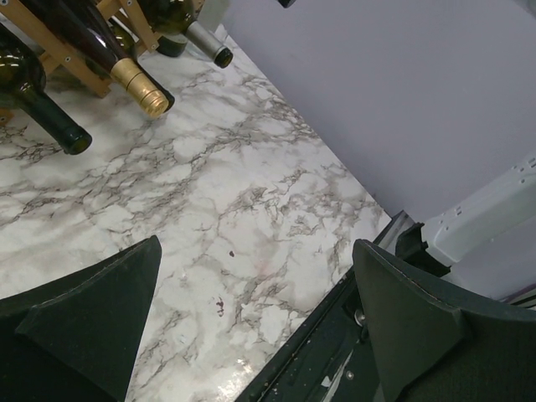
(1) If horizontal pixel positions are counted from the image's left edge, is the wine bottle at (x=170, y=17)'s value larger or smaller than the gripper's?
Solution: smaller
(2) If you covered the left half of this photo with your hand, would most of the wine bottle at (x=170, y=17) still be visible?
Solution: no
